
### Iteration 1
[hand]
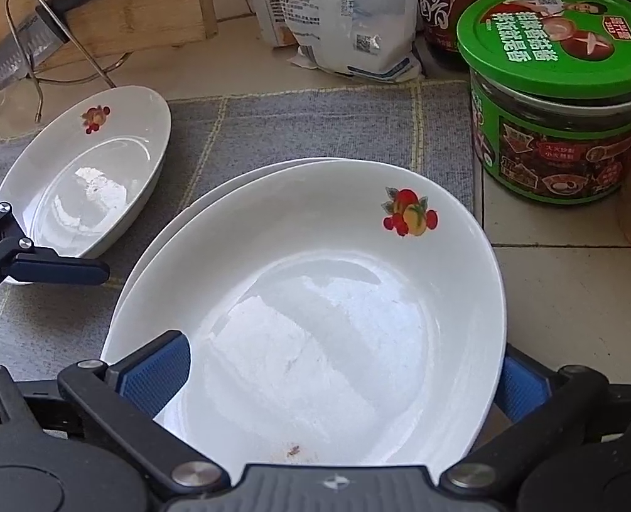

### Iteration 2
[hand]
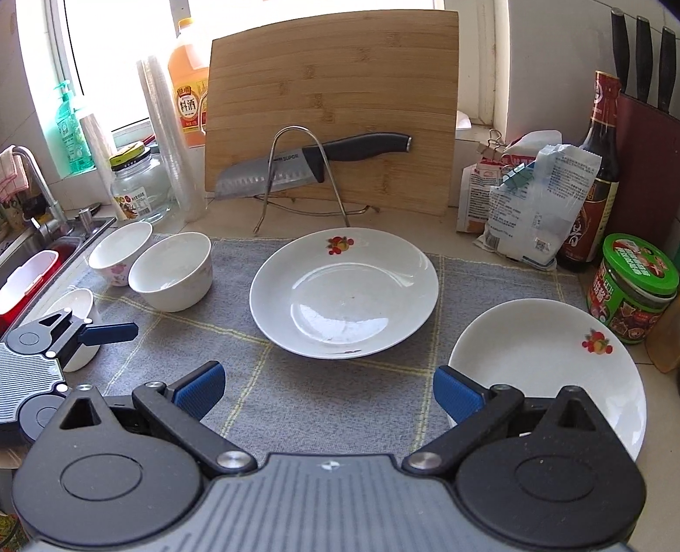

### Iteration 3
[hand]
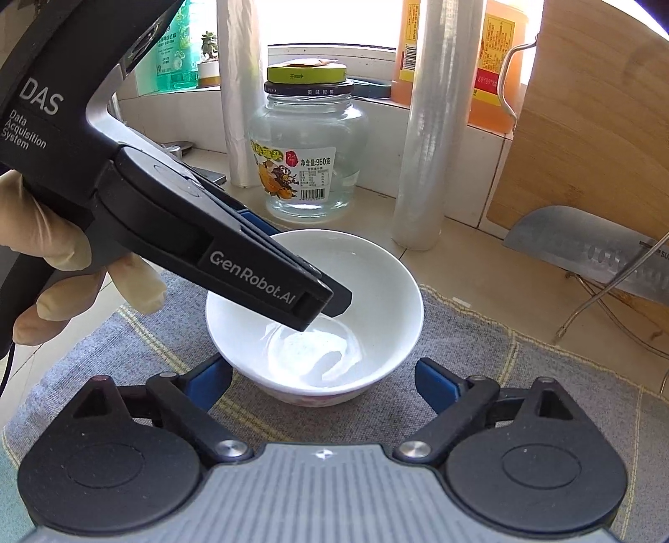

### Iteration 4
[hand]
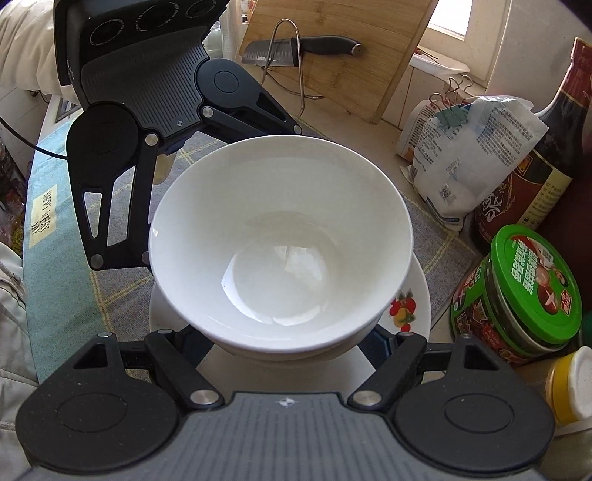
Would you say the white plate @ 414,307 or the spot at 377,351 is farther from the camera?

white plate @ 414,307

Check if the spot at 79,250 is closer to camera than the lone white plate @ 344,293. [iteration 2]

no

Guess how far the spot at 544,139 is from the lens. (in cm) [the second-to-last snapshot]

17.1

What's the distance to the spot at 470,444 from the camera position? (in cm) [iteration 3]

5.2

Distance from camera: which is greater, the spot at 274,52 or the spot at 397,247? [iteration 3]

spot at 274,52

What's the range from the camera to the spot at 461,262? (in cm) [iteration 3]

26.4

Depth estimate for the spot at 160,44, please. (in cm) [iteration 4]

11.0

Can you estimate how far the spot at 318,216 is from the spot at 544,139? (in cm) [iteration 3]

21.7

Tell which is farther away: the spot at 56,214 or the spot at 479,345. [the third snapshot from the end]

spot at 56,214

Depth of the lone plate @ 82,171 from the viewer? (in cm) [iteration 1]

34.5

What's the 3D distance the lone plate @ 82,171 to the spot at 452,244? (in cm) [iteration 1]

31.6

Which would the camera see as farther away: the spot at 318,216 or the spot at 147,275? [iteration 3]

spot at 318,216

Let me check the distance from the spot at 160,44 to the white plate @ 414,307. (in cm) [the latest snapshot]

22.3

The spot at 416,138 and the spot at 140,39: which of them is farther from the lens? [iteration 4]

spot at 416,138

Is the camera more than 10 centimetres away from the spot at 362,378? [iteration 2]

yes

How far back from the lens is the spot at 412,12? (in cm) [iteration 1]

24.7

